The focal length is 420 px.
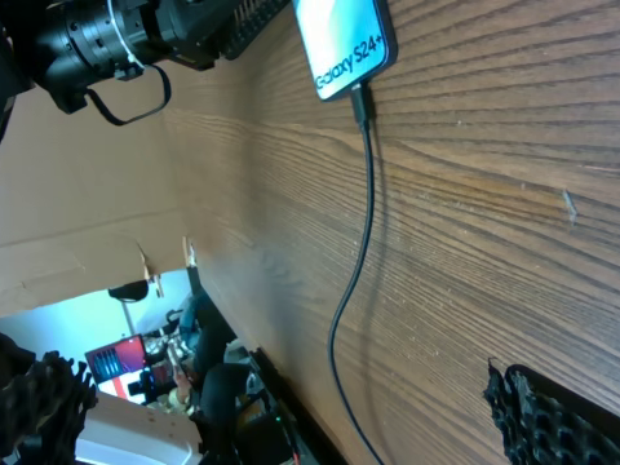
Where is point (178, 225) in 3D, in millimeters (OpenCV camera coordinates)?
(-315, -17, 997)

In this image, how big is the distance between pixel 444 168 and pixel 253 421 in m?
0.435

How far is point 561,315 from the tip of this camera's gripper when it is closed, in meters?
0.146

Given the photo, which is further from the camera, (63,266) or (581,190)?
(63,266)

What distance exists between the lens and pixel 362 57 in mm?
243

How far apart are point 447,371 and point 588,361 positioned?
0.323 ft

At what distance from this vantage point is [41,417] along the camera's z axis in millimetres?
76

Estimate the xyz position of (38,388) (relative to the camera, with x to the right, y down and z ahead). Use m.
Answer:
(-0.050, 0.029, 0.076)

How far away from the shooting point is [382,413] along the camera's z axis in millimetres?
361

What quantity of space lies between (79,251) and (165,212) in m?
0.204

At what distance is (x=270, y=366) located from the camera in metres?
0.637

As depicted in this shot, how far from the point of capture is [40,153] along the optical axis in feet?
2.704

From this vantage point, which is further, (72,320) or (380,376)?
(72,320)

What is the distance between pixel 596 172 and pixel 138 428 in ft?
1.494

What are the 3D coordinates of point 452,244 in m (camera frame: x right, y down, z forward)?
(0.079, 0.007, 0.234)

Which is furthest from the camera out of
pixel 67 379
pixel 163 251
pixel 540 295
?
pixel 163 251

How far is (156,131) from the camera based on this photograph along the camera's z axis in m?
0.920

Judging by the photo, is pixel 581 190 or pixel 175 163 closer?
pixel 581 190

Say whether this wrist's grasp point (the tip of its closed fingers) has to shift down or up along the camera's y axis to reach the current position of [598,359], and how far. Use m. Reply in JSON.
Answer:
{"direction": "down", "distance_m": 0.019}

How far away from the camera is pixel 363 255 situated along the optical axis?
0.301 metres

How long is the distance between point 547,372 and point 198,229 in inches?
29.72

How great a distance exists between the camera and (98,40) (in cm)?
27.3

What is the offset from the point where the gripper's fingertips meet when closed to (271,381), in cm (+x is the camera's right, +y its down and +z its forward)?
(-5.3, 18.2, 51.1)

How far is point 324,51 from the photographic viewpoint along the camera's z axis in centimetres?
27.5

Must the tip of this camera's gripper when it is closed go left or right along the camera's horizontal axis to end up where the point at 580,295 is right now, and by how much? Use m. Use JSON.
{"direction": "right", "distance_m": 0.116}

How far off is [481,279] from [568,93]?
0.100 meters

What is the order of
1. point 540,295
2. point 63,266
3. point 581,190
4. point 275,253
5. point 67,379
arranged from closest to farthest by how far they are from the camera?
point 67,379, point 581,190, point 540,295, point 275,253, point 63,266
